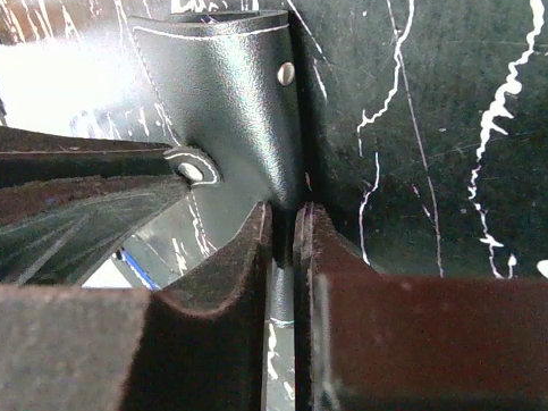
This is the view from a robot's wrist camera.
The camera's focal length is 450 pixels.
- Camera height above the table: 85 mm
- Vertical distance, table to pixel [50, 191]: 67 mm
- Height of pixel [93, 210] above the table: 58 mm
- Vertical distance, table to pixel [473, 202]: 0 mm
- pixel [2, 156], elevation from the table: 73 mm
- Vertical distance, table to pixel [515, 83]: 0 mm
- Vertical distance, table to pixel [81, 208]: 61 mm
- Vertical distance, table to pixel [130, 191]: 46 mm
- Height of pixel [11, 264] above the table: 85 mm
